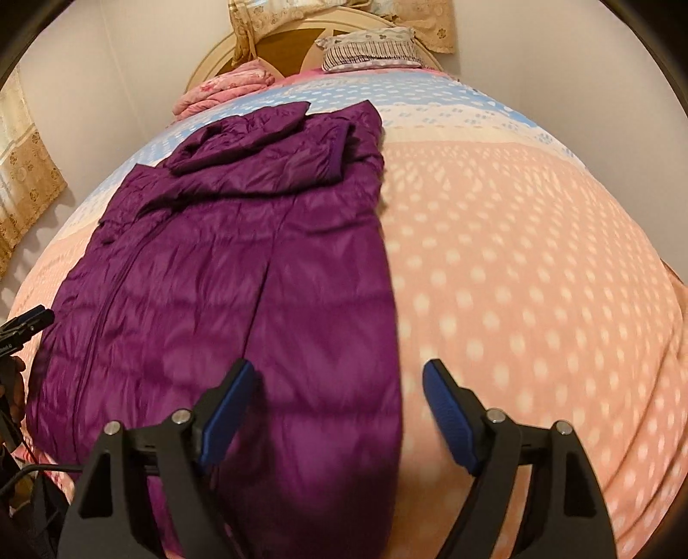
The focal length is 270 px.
Prompt: Which of pixel (516, 178) or pixel (257, 414) is the shorter distance from the camera?
Response: pixel (257, 414)

Prompt: distance from camera to pixel (216, 372) (centimetres)?
Response: 12.0 centimeters

Prompt: Distance from camera: which is greater, pixel (238, 260) or pixel (338, 180)?
Response: pixel (338, 180)

Prompt: At what distance from the camera does pixel (542, 192) appear (centimetres)?
Response: 17.6 centimeters

Prompt: How far does pixel (280, 77) lie from the point of view of this shot (centimetres)?
Response: 124.7 centimeters

